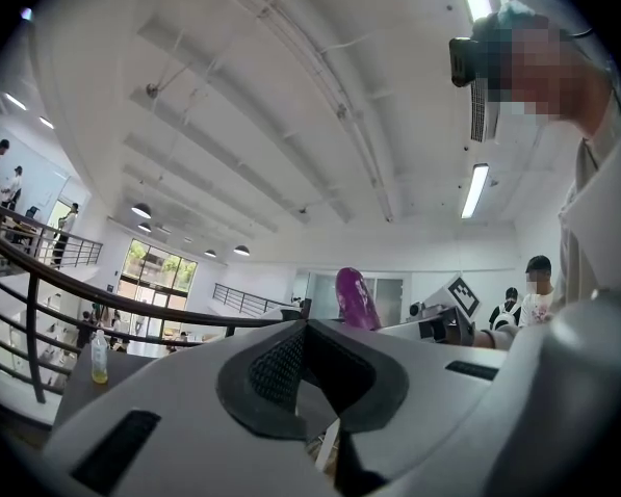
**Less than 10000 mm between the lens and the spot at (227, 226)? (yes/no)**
Yes

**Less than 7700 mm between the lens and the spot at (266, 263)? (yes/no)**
Yes

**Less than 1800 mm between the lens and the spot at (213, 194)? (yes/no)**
No

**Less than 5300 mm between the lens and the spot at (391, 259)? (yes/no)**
Yes

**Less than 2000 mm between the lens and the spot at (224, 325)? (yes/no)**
Yes

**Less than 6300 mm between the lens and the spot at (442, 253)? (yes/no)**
Yes

